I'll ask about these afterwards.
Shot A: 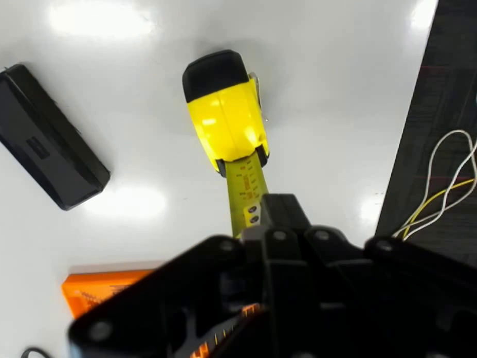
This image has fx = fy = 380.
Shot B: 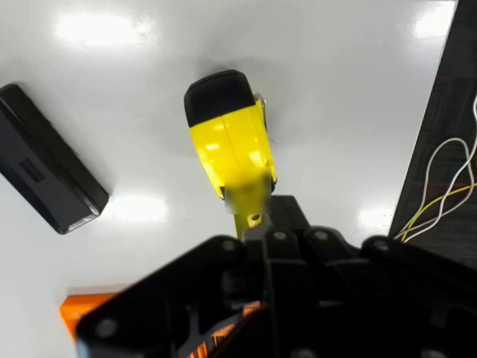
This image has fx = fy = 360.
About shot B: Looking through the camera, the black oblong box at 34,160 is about 10.6 inches away.
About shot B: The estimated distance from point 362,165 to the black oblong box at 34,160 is 10.5 inches.
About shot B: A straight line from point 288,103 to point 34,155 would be 7.8 inches long.
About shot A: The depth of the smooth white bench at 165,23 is 11.1 inches.
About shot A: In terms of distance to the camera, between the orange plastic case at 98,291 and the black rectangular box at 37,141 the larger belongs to the orange plastic case.
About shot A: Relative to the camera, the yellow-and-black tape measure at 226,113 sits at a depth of 9.6 inches.
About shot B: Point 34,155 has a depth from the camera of 10.5 inches.
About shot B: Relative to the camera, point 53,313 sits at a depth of 15.3 inches.
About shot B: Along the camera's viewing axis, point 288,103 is 11.3 inches out.
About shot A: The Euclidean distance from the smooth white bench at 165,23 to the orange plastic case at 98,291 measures 10.9 inches.
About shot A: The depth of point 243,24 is 11.3 inches.
